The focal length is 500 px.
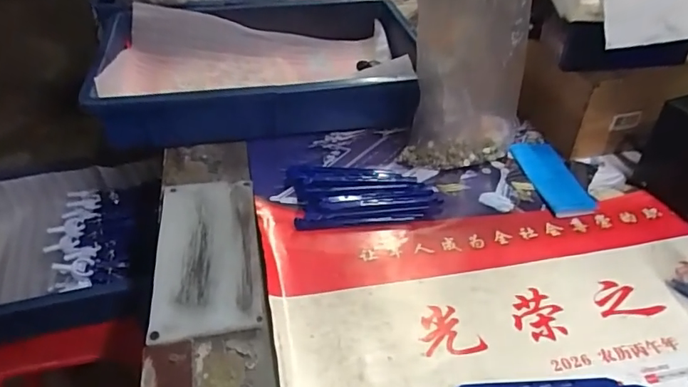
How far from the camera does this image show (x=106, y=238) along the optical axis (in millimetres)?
674

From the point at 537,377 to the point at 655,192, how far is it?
12.41 inches

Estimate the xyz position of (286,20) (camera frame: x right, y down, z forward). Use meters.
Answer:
(-0.095, -0.286, 0.841)

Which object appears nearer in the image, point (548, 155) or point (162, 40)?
point (548, 155)

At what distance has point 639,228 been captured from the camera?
522 millimetres

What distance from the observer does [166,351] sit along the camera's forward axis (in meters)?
0.389

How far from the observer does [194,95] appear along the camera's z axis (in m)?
0.572

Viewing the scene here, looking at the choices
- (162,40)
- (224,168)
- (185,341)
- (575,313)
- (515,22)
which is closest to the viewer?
(185,341)

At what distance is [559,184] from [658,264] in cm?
13.3

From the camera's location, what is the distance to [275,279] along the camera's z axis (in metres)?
0.454

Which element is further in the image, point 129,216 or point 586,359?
point 129,216

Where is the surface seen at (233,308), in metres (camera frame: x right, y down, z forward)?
(-0.093, 0.097, 0.419)

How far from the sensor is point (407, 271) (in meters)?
0.468

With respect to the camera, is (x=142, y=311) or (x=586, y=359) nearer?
(x=586, y=359)

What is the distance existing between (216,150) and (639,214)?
18.84 inches

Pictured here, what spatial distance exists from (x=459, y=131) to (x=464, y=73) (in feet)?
0.239

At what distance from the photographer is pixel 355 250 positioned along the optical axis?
0.489m

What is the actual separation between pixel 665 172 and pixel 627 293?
0.188m

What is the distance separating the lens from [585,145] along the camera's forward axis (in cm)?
60.4

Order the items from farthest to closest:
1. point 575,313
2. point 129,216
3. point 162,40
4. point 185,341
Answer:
point 162,40, point 129,216, point 575,313, point 185,341

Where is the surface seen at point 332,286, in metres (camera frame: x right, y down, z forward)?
(-0.010, 0.084, 0.451)

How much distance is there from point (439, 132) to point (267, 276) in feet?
1.000

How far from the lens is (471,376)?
0.385 meters
